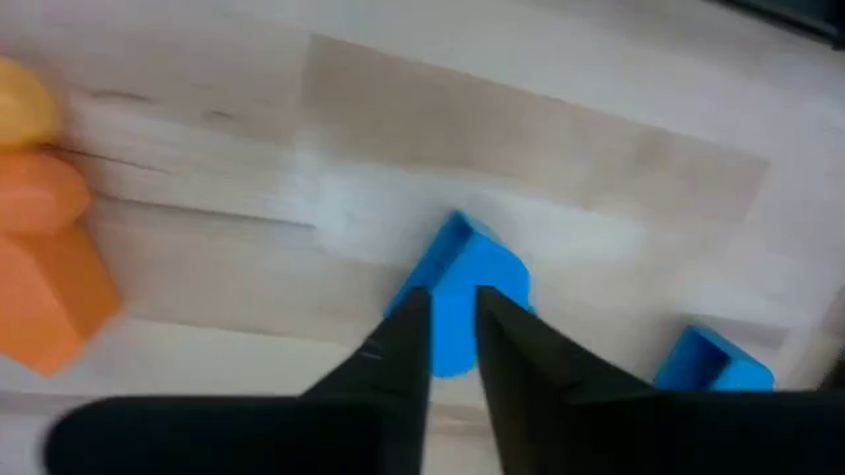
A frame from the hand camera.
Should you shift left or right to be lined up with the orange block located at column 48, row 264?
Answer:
Left
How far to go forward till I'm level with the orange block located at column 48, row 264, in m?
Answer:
~0.036 m
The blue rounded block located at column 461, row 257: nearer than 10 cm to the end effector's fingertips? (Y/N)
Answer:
Y
